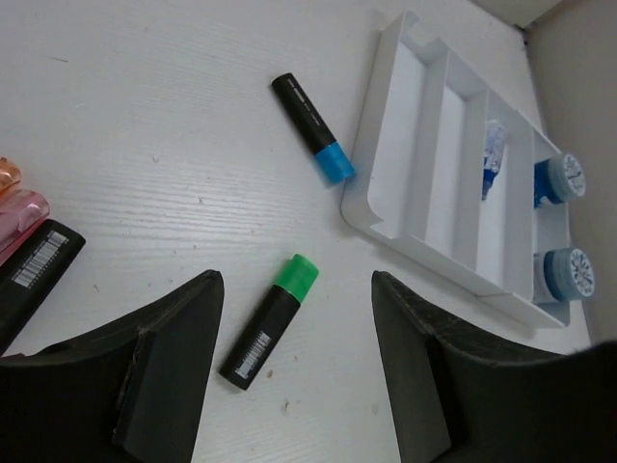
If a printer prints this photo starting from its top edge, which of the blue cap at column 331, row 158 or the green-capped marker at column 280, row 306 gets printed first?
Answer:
The blue cap
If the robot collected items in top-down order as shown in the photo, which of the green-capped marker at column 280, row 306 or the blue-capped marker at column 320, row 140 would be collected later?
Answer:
The green-capped marker
